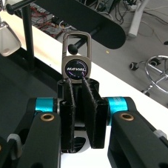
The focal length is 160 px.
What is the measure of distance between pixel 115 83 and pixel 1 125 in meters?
0.25

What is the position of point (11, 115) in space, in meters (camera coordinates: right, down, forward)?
(-0.123, 0.054, 0.259)

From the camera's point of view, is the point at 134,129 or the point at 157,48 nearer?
the point at 134,129

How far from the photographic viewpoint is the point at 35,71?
31.2cm

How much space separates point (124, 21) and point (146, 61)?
0.59m

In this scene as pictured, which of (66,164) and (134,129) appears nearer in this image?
(134,129)

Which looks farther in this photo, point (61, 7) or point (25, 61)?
point (25, 61)

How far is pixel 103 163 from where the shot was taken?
0.863 feet

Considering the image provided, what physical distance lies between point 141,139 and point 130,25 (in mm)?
1640

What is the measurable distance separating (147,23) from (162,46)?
29.7cm

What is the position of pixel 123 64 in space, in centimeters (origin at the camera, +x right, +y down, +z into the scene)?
(29.1, -15.2, 128.4)

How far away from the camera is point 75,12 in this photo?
0.507ft

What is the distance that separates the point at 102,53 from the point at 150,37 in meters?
0.54

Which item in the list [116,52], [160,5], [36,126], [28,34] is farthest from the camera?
[160,5]

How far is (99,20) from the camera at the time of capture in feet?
0.47

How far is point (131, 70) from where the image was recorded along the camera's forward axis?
1.27 m

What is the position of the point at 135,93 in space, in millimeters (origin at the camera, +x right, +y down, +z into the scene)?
(111, 22, 378)

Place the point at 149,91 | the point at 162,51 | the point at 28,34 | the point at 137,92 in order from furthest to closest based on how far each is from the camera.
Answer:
the point at 162,51 > the point at 149,91 > the point at 137,92 > the point at 28,34

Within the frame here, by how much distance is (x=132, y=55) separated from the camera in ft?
4.46

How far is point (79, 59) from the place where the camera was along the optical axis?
0.303 feet

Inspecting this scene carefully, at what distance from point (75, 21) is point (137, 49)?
4.423ft

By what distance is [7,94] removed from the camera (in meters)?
0.28

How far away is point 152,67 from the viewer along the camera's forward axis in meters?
1.17
